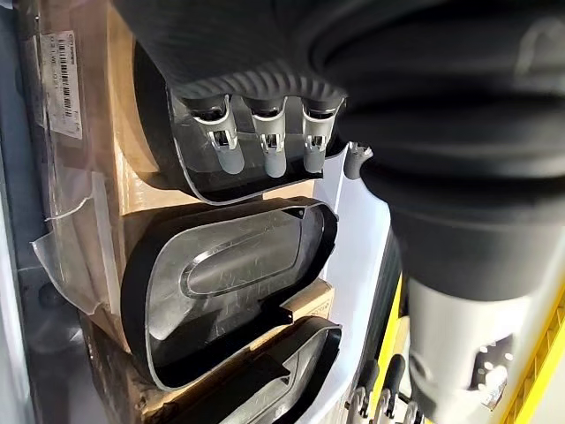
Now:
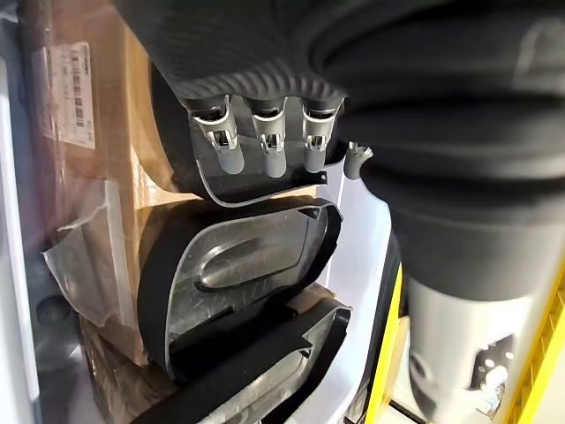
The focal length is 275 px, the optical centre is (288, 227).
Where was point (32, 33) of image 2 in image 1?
[24, 21]
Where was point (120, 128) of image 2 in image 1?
[104, 119]
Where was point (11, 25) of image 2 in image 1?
[7, 13]
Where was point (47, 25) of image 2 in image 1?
[36, 13]
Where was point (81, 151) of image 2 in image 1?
[70, 141]
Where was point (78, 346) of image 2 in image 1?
[79, 330]
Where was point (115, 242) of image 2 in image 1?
[102, 233]
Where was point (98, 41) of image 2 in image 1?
[82, 30]
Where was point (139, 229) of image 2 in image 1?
[125, 220]
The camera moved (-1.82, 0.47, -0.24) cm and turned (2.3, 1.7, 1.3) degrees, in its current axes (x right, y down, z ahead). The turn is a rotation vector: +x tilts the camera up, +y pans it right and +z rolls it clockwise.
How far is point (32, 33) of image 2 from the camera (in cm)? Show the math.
In image 1: (24, 21)
Lens distortion: too large to triangulate
Depth by eye ≈ 25.9 cm
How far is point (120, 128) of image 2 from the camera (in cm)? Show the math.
In image 1: (104, 119)
Lens distortion: small
Corrected for the turn = (104, 119) rotated by (-2.3, -1.7, -1.3) degrees = (92, 134)
Parallax in x = 92 - 120 = -28 px
Pixels from centre = 92 - 288 = -196 px
Depth = (focal length × move right - pixels from centre × move ahead) / parallax = (275 × (-1.82) - (-196) × (-0.24)) / (-28) = (-500.5 - 47.04) / (-28) = -547.54 / (-28) = 19.6 cm
